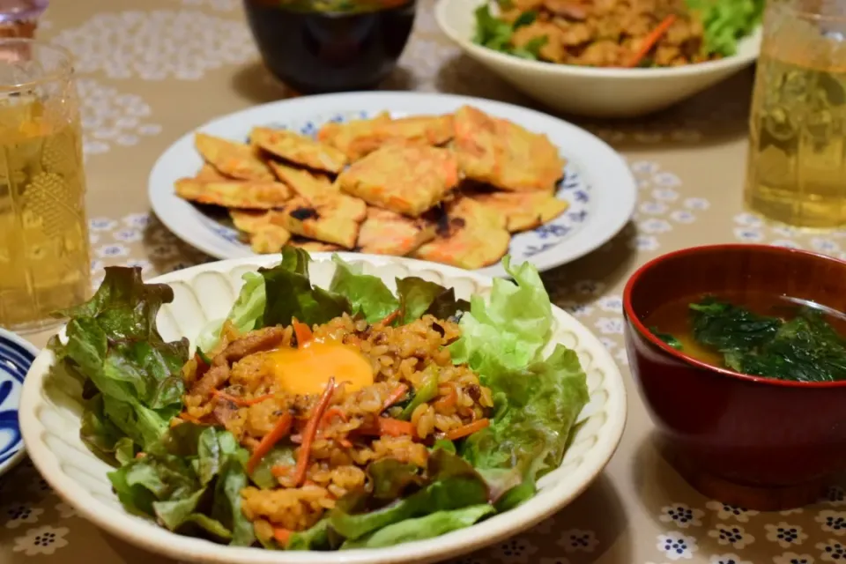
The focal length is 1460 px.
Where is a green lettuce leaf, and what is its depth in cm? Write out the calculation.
Pixel: (520, 382)
Opposite edges: (506, 257), (525, 495)
Span in pixels = √((525 - 506)² + (495 - 257)²) = 239 px
Actual span ≈ 8.4 cm
Distance from the camera = focal length × actual span / span in pixels = 1460 × 8.4 / 239 = 51.3 cm
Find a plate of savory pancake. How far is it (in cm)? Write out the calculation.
Pixel: (396, 181)
Opposite edges: (152, 174), (635, 188)
Span in pixels = √((635 - 152)² + (188 - 174)²) = 483 px
Actual span ≈ 22.6 cm
Distance from the camera = focal length × actual span / span in pixels = 1460 × 22.6 / 483 = 68.3 cm
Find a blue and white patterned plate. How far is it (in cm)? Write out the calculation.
Pixel: (544, 244)
Opposite edges: (159, 159), (635, 188)
Span in pixels = √((635 - 159)² + (188 - 159)²) = 477 px
Actual span ≈ 22.8 cm
Distance from the camera = focal length × actual span / span in pixels = 1460 × 22.8 / 477 = 69.8 cm
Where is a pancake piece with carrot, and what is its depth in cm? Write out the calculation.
Pixel: (402, 178)
Opposite edges: (338, 182), (457, 174)
Span in pixels = √((457 - 338)² + (182 - 174)²) = 119 px
Actual span ≈ 5.5 cm
Distance from the camera = focal length × actual span / span in pixels = 1460 × 5.5 / 119 = 67.5 cm
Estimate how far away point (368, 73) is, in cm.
81.2
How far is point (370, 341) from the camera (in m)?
0.534
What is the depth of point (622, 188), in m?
0.689
